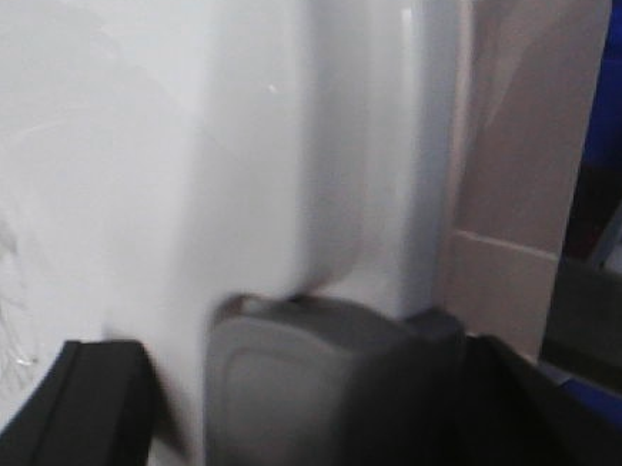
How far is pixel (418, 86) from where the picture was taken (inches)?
about 3.1 in
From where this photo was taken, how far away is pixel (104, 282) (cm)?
about 11.3 cm
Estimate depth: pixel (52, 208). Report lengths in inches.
about 4.4 in
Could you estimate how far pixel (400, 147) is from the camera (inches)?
about 3.3 in
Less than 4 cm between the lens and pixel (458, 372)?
no
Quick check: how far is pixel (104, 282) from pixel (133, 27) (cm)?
about 4.5 cm
